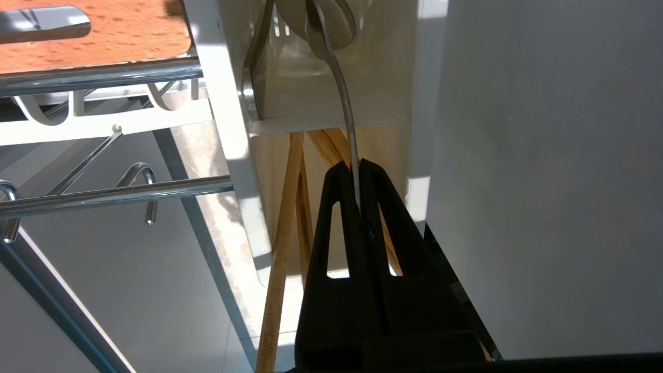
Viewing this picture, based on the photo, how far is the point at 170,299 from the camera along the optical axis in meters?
0.602

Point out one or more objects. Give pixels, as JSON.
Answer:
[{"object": "white plastic utensil cup", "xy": [332, 78]}, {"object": "slim silver metal fork", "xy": [346, 109]}]

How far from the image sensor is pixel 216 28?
0.097 m

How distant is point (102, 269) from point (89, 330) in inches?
2.95

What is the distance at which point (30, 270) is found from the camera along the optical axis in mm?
327

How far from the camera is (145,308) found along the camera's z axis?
51.7 cm

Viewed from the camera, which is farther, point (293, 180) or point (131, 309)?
point (131, 309)

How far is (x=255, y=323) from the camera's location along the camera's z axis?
103.5 centimetres

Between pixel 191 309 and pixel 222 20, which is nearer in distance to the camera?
pixel 222 20

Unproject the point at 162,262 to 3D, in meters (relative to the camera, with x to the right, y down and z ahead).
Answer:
(-0.295, 0.127, 0.595)

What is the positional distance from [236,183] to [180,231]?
0.638 metres

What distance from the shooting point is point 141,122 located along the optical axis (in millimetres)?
189

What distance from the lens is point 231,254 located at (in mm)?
914

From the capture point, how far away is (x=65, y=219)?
38.2 centimetres

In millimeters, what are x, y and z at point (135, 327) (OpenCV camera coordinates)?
(-278, 197, 483)

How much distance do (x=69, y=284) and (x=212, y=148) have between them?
44.1cm

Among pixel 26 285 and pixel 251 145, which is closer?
pixel 251 145

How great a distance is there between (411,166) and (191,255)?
69.9 cm
